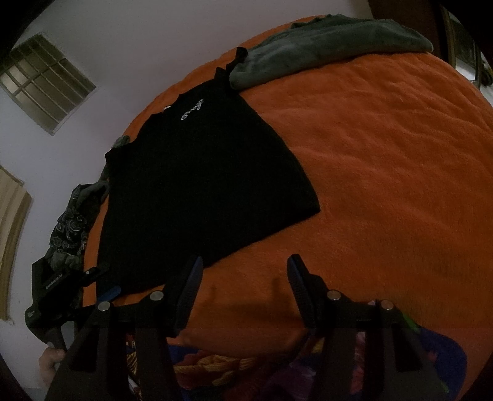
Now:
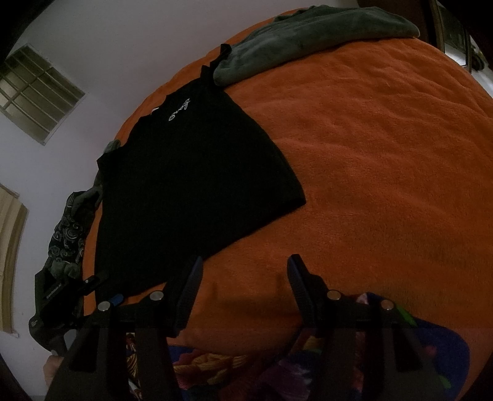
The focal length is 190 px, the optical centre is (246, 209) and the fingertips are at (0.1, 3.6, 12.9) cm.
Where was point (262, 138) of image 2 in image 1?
[279, 145]
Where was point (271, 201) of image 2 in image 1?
[287, 208]
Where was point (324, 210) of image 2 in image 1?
[338, 220]
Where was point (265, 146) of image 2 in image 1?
[281, 153]
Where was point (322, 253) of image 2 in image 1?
[334, 261]
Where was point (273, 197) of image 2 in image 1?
[288, 204]
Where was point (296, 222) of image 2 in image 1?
[310, 230]
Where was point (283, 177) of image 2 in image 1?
[299, 185]
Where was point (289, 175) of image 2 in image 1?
[304, 183]
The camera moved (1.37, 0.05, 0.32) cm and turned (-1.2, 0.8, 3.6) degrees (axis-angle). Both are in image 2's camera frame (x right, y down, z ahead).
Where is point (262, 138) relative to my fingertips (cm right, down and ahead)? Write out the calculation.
In image 1: (279, 145)
Lens distortion: small
With the camera's turn undone = (279, 145) rotated by (1.2, -0.8, -3.6) degrees = (272, 139)
Disparity in x = 272 − 262 = 10 px
Pixels from centre = 272 − 246 = 26 px
Depth = (focal length × move right − pixels from centre × move ahead) / disparity = (190 × 1.37 − 26 × 0.32) / 10 = (260.3 − 8.32) / 10 = 251.98 / 10 = 25.2 cm
Right of the camera ≈ 2.4 cm
Down from the camera ≈ -9.9 cm
Offset = (right, down, depth) − fingertips = (2.4, -9.9, 25.2) − (0.1, 3.6, 12.9) = (2.3, -13.5, 12.3) cm
If I closed now, would that point be between the fingertips? no
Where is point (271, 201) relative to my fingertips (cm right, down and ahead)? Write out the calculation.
In image 1: (287, 208)
Lens distortion: small
With the camera's turn undone = (287, 208) rotated by (1.2, -0.8, -3.6) degrees = (284, 202)
Disparity in x = 284 − 271 = 13 px
Pixels from centre = 284 − 246 = 38 px
Depth = (focal length × move right − pixels from centre × move ahead) / disparity = (190 × 1.37 − 38 × 0.32) / 13 = (260.3 − 12.16) / 13 = 248.14 / 13 = 19.1 cm
Right of the camera = (x − centre x) × depth / focal length = (271 − 246) × 19.1 / 190 = 2.5 cm
Down from the camera = (y − centre y) × depth / focal length = (201 − 209) × 19.1 / 190 = -0.8 cm
Offset = (right, down, depth) − fingertips = (2.5, -0.8, 19.1) − (0.1, 3.6, 12.9) = (2.4, -4.4, 6.2) cm
If I closed now, would that point be between the fingertips? no
